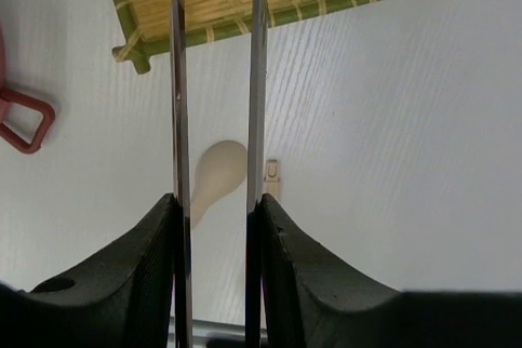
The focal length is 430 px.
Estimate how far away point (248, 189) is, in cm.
28.0
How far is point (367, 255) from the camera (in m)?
0.341
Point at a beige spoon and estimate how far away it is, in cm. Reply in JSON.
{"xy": [222, 169], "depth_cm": 30.3}
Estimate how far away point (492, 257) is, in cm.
34.7
